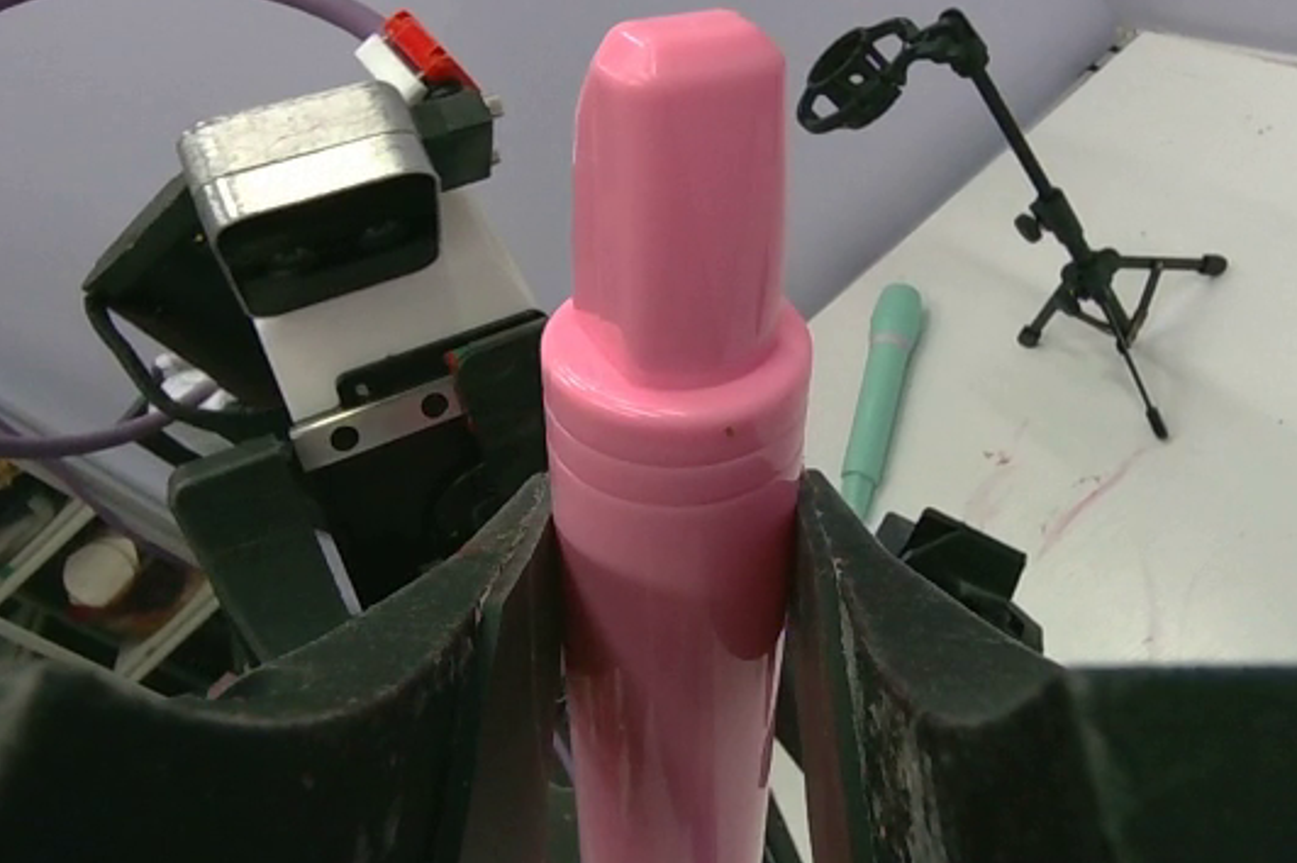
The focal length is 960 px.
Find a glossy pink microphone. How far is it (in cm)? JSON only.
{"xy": [676, 349], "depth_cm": 10.0}
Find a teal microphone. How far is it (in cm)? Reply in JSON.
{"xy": [898, 313], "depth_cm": 87.0}
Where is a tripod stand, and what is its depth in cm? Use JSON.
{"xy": [854, 79], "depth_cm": 62.4}
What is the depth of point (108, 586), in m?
2.418
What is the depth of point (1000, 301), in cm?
85.3
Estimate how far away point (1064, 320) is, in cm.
79.3
